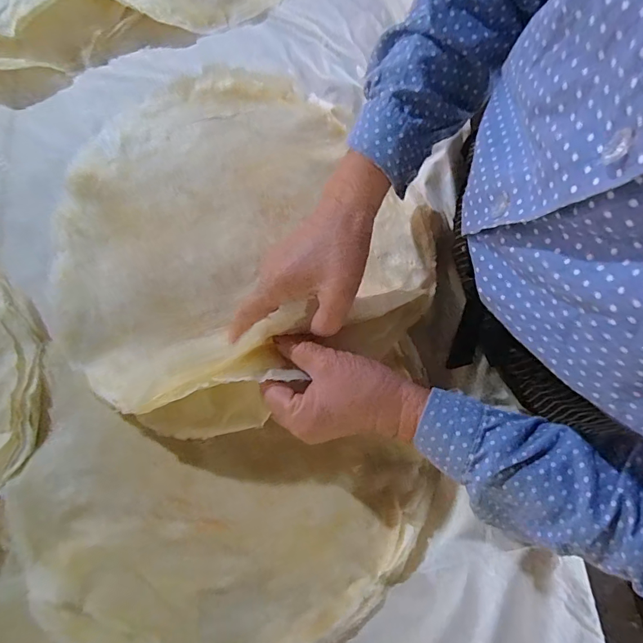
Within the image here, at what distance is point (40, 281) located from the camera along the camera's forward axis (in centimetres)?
42.8

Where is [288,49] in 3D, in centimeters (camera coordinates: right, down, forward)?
(-3.9, -32.0, 48.7)

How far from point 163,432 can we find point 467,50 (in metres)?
0.380

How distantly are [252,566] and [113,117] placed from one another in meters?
0.491

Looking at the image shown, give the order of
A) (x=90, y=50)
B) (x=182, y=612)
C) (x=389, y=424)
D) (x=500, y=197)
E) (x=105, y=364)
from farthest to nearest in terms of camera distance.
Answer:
1. (x=90, y=50)
2. (x=105, y=364)
3. (x=182, y=612)
4. (x=389, y=424)
5. (x=500, y=197)

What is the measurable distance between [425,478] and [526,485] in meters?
0.123

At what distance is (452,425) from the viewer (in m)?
0.277

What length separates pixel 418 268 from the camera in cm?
40.9

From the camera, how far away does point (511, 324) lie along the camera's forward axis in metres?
0.243

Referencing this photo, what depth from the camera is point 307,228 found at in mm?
308

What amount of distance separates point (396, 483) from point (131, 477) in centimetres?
23.9

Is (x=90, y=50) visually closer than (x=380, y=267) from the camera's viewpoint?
No

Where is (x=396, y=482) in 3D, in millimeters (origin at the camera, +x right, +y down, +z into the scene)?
(68, 145, 375)

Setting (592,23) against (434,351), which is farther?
(434,351)

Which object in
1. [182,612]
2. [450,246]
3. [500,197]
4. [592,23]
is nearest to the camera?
[592,23]

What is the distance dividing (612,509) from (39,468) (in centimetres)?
43.6

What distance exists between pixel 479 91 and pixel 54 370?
17.39 inches

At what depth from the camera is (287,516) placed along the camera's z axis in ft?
1.225

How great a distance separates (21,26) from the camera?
1.511ft

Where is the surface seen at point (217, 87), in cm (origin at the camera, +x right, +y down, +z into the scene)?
(-11.7, -26.3, 46.6)

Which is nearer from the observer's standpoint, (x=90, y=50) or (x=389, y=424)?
(x=389, y=424)

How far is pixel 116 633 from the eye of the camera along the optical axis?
0.327 m

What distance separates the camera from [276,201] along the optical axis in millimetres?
440
